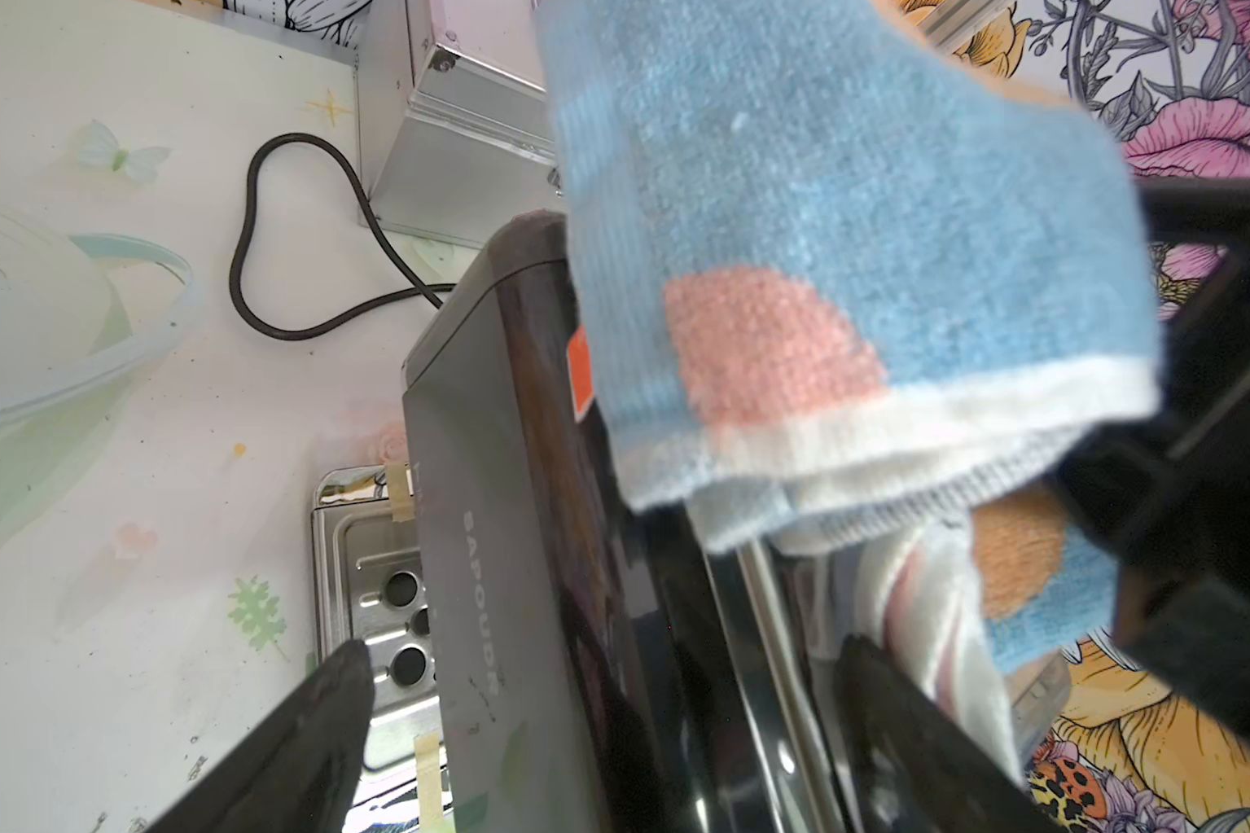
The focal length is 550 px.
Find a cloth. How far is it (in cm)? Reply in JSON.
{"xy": [862, 345], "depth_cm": 7.5}
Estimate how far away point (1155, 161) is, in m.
0.541
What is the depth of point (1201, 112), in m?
0.517
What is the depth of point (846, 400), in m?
0.074
